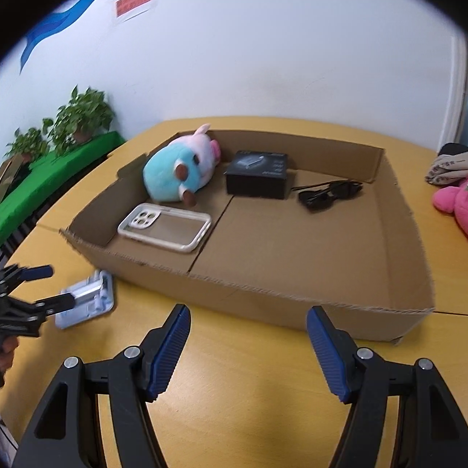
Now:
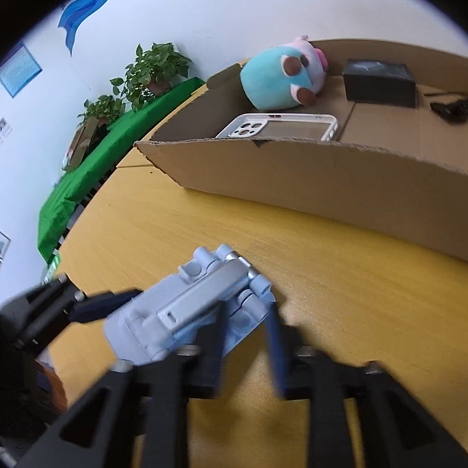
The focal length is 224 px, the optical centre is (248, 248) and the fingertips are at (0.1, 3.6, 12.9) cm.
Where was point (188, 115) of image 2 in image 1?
[99, 204]
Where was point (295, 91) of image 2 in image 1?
[181, 193]
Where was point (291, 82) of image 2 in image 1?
[180, 185]
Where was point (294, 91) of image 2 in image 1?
[181, 193]
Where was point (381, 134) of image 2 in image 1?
[243, 230]
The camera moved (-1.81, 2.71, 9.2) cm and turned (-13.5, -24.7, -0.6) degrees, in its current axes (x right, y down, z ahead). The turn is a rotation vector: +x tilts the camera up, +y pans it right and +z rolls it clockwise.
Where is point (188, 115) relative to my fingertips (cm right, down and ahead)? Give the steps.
Match in image 1: (99, 204)
Lens distortion: too large to triangulate
Depth by eye ≈ 25.1 cm
Right of the camera ≈ -7.9 cm
Down from the camera ≈ -17.6 cm
From the fingertips = (right, down, depth) - fingertips = (-7.9, -17.6, 25.1) - (0.1, 3.6, 12.9) = (-8.0, -21.2, 12.2) cm
Between the fingers? no
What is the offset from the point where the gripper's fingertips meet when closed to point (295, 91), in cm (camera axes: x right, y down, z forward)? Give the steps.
Match in image 1: (181, 193)
Lens distortion: too large to triangulate
Depth by eye ≈ 21.4 cm
Right of the camera ≈ 5.6 cm
Down from the camera ≈ -18.7 cm
From the fingertips = (right, down, depth) - fingertips = (5.6, -18.7, 21.4) - (0.1, 3.6, 12.9) = (5.5, -22.3, 8.5) cm
Between the fingers? no
